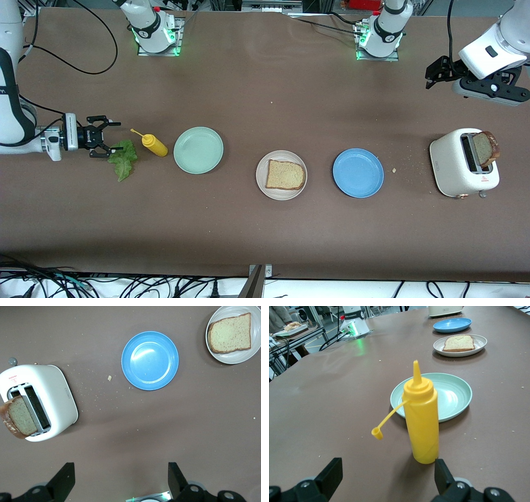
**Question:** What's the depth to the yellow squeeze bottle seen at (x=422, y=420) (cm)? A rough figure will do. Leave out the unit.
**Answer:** 21

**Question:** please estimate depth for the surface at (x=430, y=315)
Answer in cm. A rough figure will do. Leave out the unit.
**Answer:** 113

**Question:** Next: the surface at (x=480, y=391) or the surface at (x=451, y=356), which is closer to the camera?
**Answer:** surface at (x=480, y=391)

